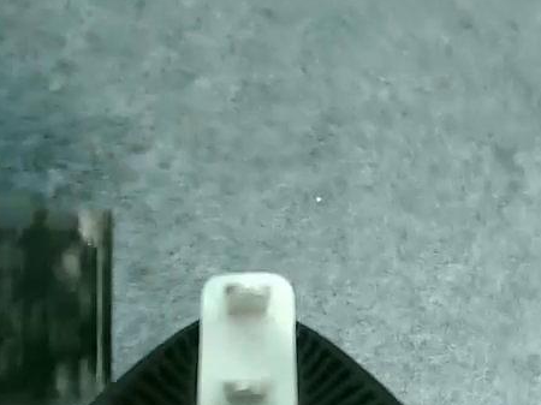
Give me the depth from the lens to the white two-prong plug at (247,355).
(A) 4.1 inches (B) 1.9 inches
(A)
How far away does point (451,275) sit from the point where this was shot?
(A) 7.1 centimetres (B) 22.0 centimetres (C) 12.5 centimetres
(B)
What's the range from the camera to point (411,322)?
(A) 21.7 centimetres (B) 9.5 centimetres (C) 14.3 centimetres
(A)
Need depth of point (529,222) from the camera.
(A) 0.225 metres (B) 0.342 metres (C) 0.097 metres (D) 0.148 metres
(A)
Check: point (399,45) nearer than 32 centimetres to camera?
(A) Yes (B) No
(A)
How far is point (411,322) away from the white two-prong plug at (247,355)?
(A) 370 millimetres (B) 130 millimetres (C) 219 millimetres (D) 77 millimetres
(B)
